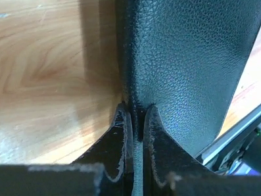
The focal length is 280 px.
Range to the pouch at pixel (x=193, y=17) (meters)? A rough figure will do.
around 0.14 m
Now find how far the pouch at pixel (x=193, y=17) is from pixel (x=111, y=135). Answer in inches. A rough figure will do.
around 3 in
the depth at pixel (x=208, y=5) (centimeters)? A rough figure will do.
around 14 cm
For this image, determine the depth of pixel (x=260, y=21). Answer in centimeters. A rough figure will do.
around 21 cm
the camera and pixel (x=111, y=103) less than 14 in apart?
yes
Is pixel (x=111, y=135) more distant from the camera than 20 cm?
no
